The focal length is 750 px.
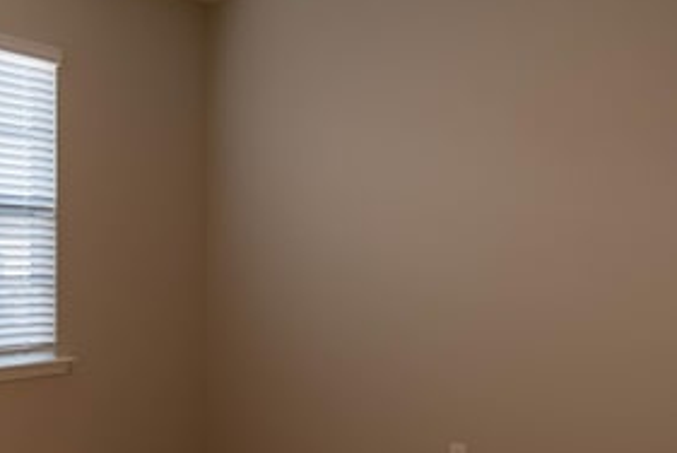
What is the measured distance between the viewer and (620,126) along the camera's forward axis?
9.89 feet

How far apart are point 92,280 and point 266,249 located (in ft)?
3.05

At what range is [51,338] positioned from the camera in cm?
344

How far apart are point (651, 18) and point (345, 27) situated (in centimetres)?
138

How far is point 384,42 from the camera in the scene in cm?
364

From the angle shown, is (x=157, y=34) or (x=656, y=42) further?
(x=157, y=34)

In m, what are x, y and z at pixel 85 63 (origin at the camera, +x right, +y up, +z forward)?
(-1.25, 0.79, 3.59)

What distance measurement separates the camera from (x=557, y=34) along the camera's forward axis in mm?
3168

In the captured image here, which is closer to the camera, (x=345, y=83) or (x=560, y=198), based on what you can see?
(x=560, y=198)

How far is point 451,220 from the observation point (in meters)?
3.41

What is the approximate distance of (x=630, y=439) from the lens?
9.71ft

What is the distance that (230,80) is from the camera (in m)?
4.20

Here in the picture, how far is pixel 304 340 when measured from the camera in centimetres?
386

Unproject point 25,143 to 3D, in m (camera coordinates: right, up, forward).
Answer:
(-1.46, 0.39, 3.37)

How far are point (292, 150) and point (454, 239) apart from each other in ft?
3.36

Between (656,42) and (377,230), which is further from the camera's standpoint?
(377,230)

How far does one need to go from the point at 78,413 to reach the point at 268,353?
104 centimetres

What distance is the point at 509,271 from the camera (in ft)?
10.7

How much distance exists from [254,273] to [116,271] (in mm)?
744

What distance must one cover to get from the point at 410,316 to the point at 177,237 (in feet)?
4.56

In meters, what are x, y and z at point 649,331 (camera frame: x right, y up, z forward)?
(1.12, -0.39, 2.93)
